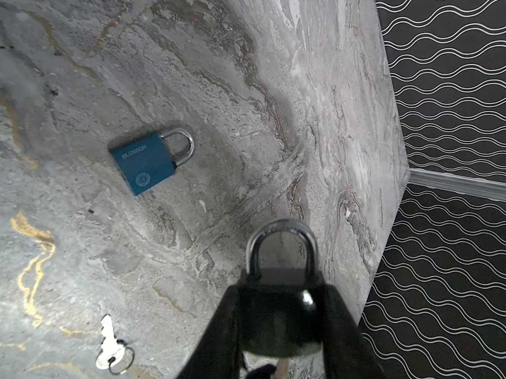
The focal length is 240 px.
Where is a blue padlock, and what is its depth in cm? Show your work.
Position in the image: (146, 163)
Edge pixels: (121, 173), (191, 134)
Span in the image = sqrt((191 - 121)^2 + (173 - 134)^2) = 80 px
Physical span ≈ 6.1 cm
Distance from the camera = focal length * physical span / span in the image = 240 * 6.1 / 80 = 18.3 cm
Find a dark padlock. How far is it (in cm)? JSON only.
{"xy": [272, 323], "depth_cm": 8.2}
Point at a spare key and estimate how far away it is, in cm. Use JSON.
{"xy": [109, 345], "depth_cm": 19.4}
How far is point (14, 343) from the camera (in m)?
0.15
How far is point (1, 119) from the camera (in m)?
0.14
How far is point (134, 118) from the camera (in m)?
0.19
